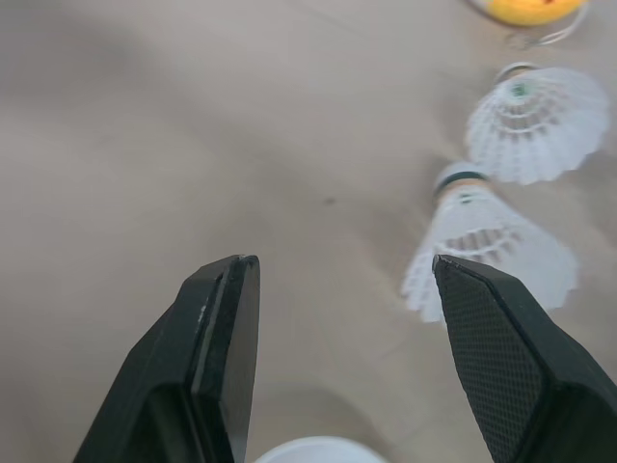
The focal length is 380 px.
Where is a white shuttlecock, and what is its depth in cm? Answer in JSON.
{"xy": [534, 129], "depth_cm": 19.0}
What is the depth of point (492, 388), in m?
0.072
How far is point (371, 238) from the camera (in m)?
0.172
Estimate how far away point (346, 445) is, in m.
0.122
